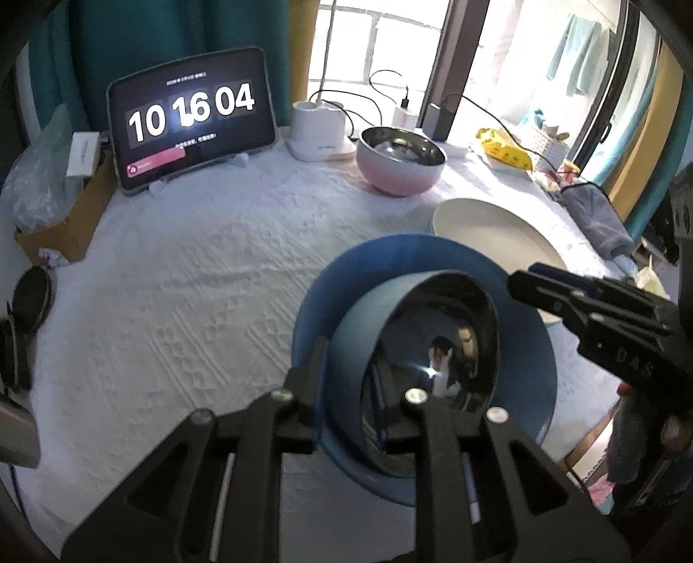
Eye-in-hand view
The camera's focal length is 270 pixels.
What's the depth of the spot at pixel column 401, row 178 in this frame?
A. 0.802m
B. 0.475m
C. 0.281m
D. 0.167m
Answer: C
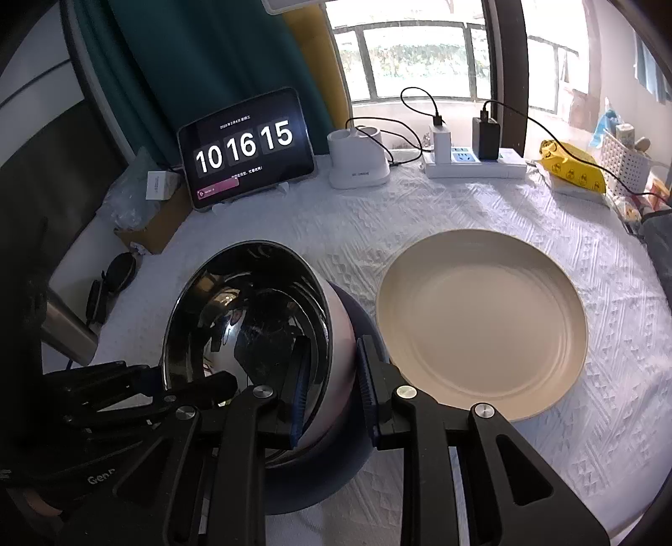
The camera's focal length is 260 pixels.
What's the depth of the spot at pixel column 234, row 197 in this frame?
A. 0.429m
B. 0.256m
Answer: A
